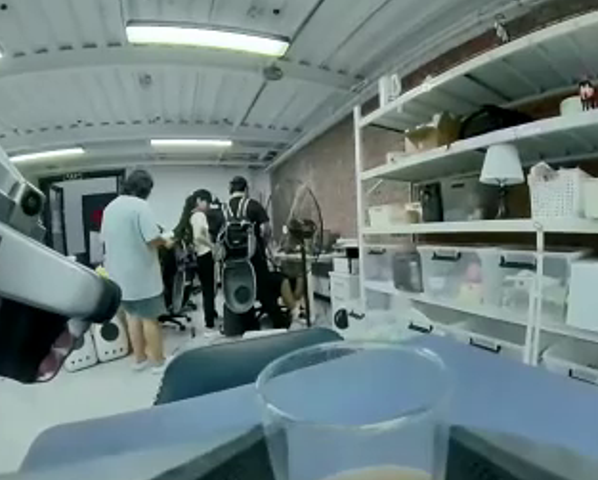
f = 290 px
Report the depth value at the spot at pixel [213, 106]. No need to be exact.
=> Around 3.9 m.
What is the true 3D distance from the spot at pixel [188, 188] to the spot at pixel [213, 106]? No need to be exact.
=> Around 2.1 m.
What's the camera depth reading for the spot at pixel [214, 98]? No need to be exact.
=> Around 3.6 m.
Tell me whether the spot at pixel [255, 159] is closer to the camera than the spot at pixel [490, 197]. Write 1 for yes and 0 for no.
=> 0
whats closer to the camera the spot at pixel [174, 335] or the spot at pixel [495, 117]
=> The spot at pixel [495, 117].
